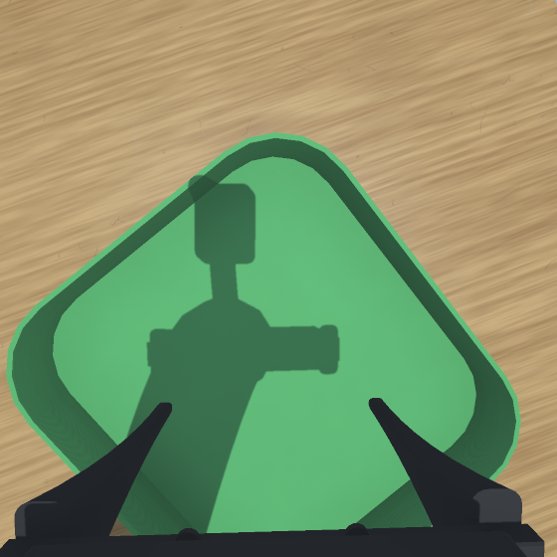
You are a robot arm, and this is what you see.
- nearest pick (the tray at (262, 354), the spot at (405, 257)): The spot at (405, 257).
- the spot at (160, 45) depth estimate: 217 millimeters.
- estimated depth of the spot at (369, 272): 232 millimeters.
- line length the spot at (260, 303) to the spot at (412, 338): 100 millimeters.
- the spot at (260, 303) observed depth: 229 millimeters.
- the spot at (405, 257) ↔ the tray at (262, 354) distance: 104 millimeters.
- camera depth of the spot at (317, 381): 235 millimeters.
